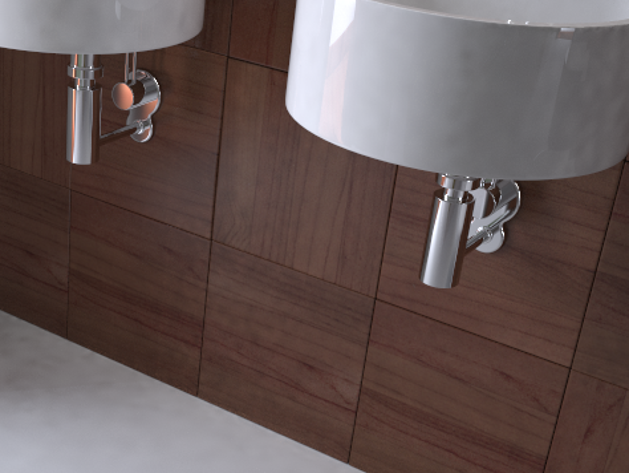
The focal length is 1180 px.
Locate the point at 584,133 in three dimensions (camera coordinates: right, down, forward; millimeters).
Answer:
(287, -109, 1317)

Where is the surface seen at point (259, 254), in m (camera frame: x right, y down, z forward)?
(-0.09, 0.03, 1.97)

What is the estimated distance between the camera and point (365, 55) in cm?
129

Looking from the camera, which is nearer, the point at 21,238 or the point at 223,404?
the point at 223,404

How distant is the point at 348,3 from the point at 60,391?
108 cm

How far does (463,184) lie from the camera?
1.54 m

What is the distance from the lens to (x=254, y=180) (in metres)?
1.93

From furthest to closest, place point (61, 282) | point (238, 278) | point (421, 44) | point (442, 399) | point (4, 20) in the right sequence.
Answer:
point (61, 282) → point (238, 278) → point (442, 399) → point (4, 20) → point (421, 44)

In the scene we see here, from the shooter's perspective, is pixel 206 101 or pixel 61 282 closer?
pixel 206 101

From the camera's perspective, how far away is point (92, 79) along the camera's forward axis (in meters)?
1.81

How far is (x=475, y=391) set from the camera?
6.01ft

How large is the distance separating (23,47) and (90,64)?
25cm

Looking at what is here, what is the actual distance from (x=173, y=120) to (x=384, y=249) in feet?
1.39

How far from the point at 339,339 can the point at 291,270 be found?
0.45 ft

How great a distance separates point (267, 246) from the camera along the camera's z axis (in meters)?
1.95

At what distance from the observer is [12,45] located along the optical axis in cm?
157

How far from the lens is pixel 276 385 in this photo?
203 cm

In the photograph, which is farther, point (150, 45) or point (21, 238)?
point (21, 238)

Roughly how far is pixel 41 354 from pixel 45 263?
18cm

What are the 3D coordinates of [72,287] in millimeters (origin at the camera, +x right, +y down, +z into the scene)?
(-462, 97, 2216)

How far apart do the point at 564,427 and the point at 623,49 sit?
26.5 inches

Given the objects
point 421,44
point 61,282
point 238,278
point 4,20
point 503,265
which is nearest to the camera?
point 421,44

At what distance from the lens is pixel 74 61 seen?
5.93ft
